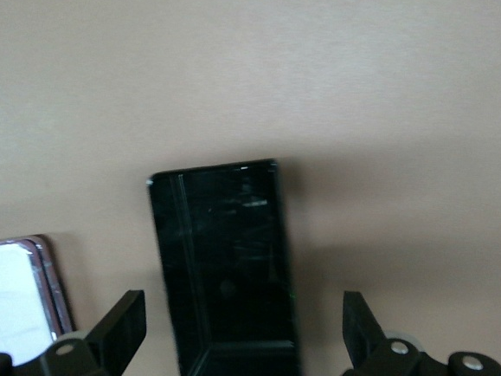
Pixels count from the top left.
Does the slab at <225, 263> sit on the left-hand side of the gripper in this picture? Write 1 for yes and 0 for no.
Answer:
1
